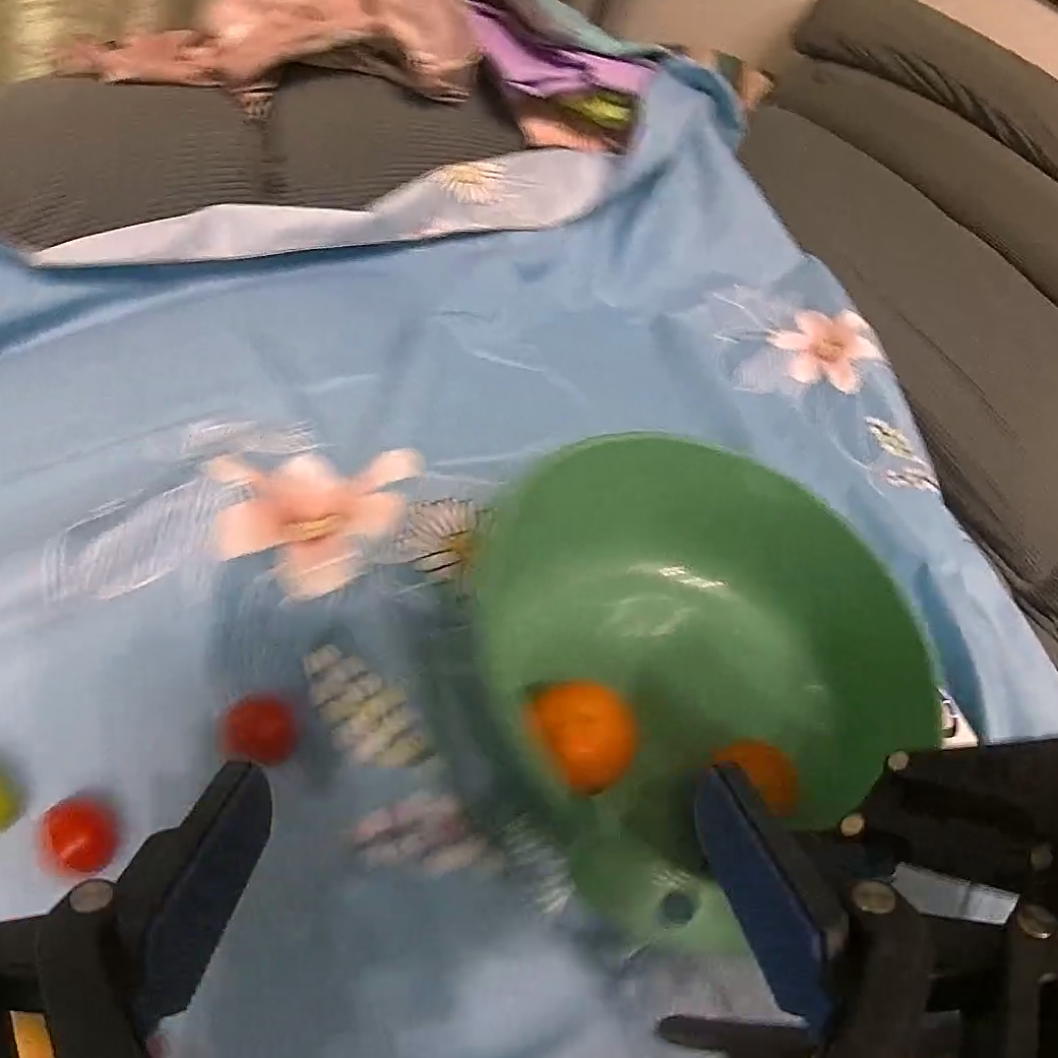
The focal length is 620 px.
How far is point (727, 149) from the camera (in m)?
0.543
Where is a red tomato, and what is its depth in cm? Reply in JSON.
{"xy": [260, 726], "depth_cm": 21.0}
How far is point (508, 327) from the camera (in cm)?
46.2
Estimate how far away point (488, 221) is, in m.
0.488
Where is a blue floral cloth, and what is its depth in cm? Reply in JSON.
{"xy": [6, 505], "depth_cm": 24.7}
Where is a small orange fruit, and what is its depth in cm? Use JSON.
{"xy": [581, 721], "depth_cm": 22.0}
